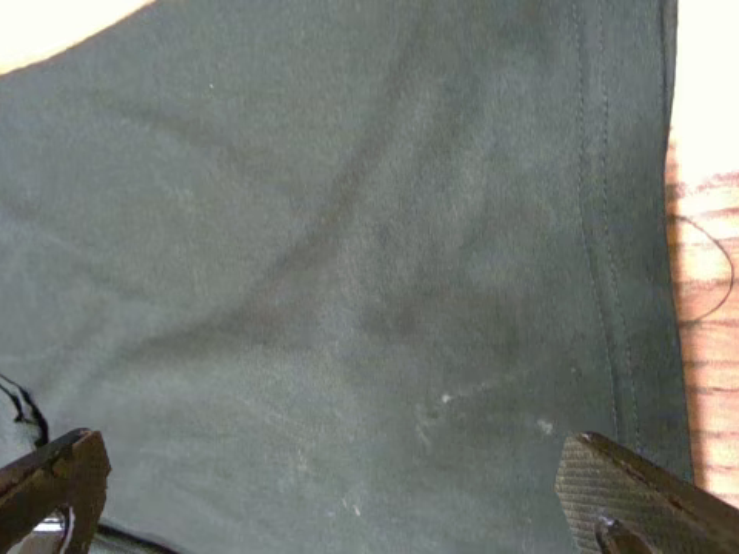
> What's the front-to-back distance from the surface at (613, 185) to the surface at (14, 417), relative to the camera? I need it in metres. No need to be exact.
0.22 metres.
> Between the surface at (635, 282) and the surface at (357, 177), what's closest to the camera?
The surface at (635, 282).
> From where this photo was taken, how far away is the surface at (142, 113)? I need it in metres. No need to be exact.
0.24 metres.
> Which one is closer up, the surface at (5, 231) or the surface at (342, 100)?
The surface at (342, 100).
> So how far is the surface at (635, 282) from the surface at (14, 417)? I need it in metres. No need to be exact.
0.43 metres.
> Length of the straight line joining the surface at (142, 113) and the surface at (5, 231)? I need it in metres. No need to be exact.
0.18 metres.
